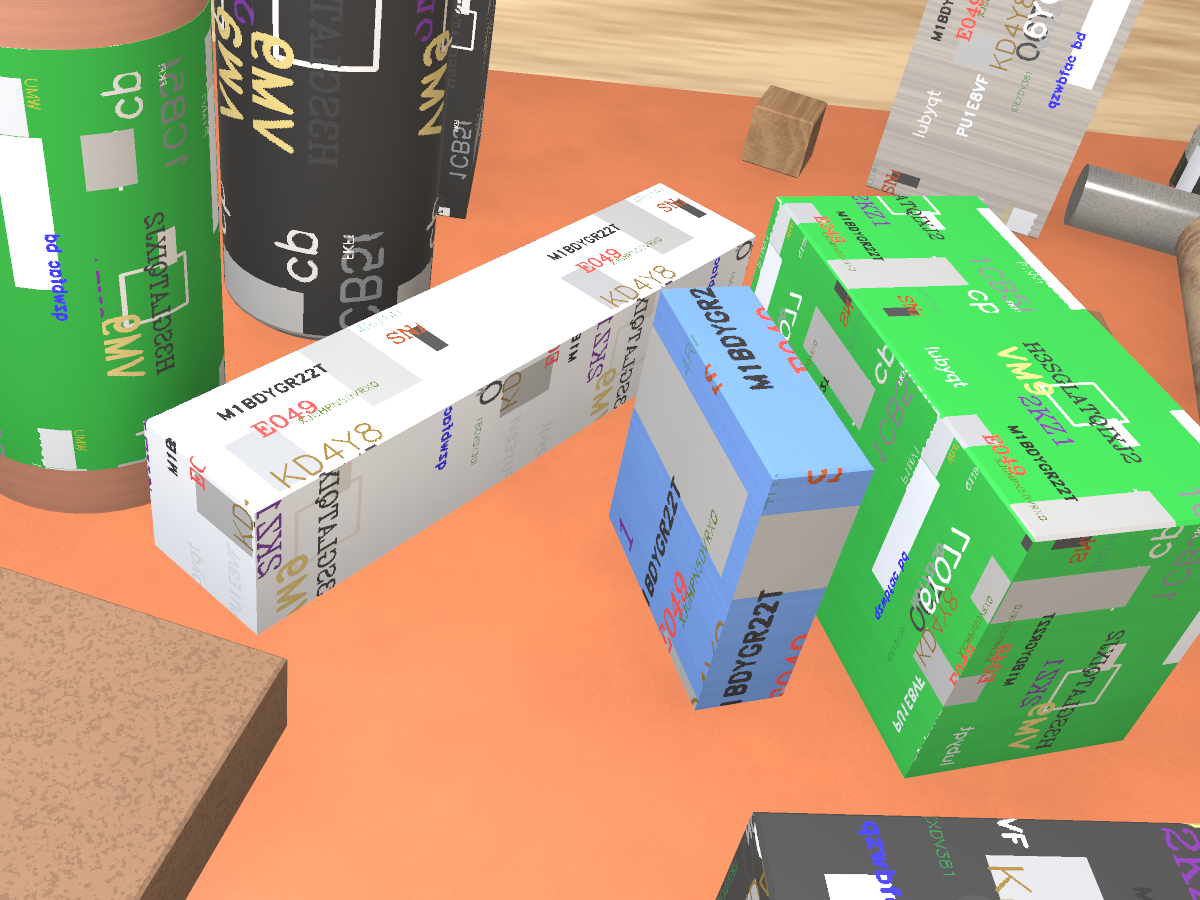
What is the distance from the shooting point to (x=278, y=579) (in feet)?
0.960

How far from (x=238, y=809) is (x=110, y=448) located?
99 mm

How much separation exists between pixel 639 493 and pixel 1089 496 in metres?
0.113

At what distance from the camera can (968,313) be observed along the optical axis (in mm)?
307

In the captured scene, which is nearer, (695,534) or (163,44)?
(163,44)

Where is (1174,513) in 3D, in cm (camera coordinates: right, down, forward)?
(12.0, 1.3, 25.9)

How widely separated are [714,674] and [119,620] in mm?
134

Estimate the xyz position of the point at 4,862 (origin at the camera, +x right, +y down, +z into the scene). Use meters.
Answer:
(-0.106, 0.073, 0.221)

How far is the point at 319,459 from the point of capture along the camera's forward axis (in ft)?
0.942

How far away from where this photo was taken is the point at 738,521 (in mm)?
271

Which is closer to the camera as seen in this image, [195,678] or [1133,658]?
[195,678]

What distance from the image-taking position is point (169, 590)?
12.01 inches

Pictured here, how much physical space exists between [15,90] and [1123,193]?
43.1 cm

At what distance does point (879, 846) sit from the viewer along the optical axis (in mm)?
212

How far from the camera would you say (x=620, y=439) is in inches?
14.86

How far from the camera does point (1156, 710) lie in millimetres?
328

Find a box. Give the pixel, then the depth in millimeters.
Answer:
[732, 493], 272 millimeters

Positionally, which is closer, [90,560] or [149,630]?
[149,630]
